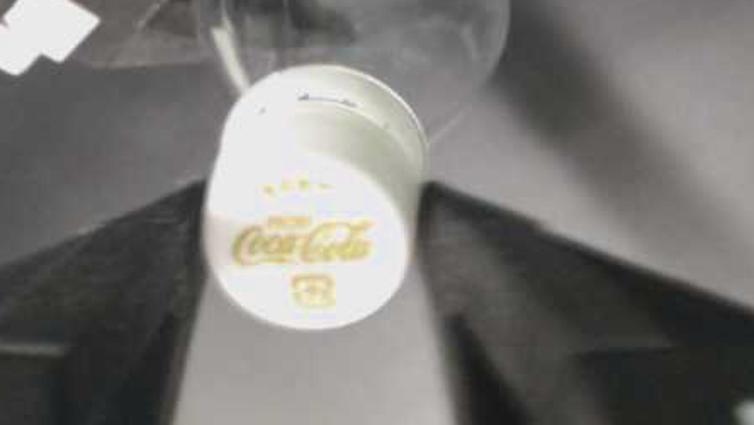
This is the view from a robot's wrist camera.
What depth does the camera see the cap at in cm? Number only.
14.9
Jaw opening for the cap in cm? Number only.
2.8
